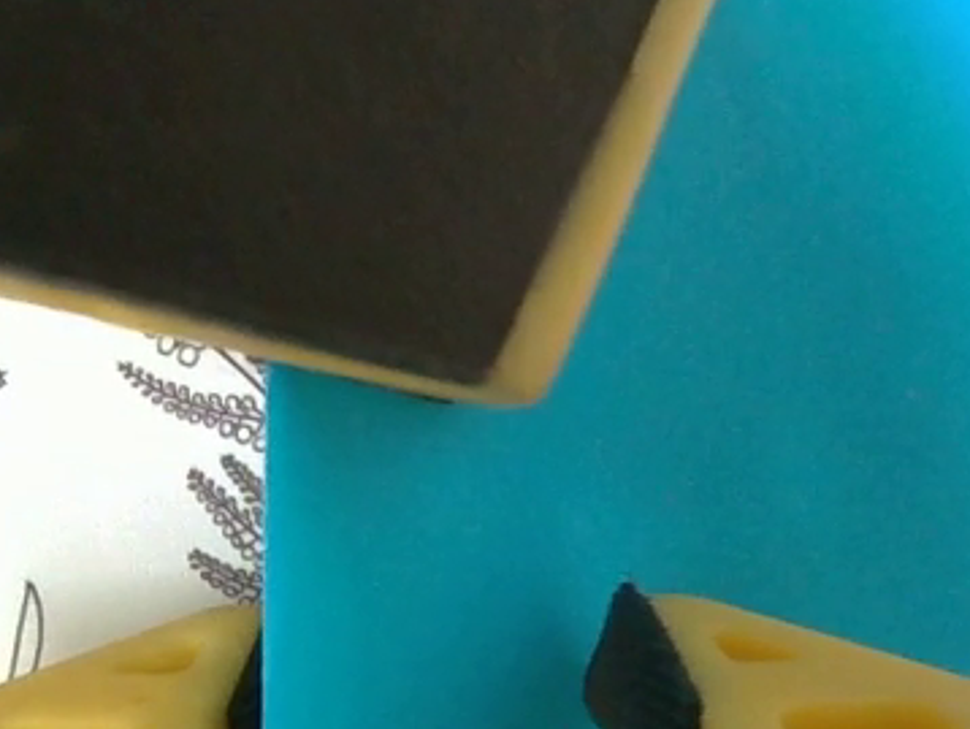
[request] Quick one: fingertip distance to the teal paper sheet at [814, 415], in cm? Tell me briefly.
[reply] roughly 4.5 centimeters
